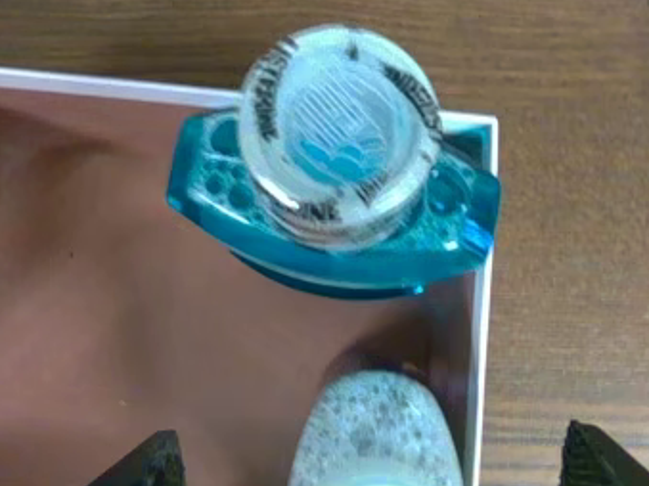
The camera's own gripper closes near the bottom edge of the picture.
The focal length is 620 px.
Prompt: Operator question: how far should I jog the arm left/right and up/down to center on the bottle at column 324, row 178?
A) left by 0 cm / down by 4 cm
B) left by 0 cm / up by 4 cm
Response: B)

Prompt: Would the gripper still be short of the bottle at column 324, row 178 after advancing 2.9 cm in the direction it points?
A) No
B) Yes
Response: A)

